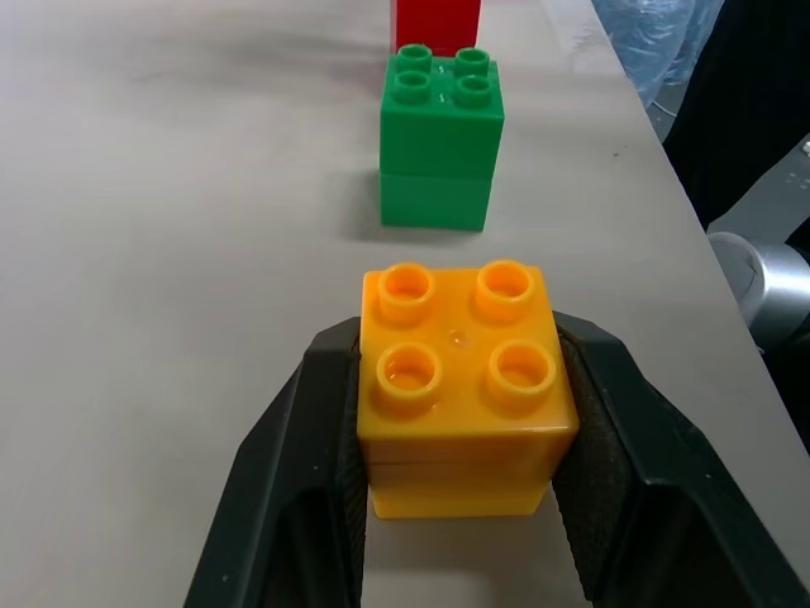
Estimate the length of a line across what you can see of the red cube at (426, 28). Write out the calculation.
Actual span ≈ 3.0 cm
Opposite edges: (395, 28), (477, 28)
Span in pixels = 477 - 395 = 82 px
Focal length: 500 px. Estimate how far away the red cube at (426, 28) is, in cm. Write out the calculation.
Distance = focal length × actual span / span in pixels = 500 × 3.0 / 82 = 18.3 cm
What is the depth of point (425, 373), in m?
0.075
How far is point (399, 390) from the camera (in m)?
0.069
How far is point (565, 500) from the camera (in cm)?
8.1
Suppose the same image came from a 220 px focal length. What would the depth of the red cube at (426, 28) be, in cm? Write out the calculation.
Distance = focal length × actual span / span in pixels = 220 × 3.0 / 82 = 8.0 cm
